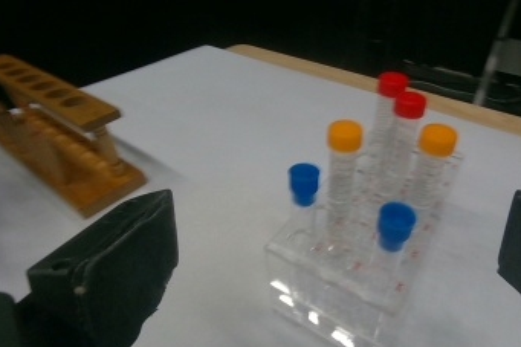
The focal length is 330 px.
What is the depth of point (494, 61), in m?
1.50
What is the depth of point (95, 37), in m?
0.78
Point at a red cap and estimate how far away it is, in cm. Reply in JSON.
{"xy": [393, 80], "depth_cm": 23.5}
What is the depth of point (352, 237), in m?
0.20
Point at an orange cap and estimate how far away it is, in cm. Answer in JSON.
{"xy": [343, 136], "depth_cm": 19.0}
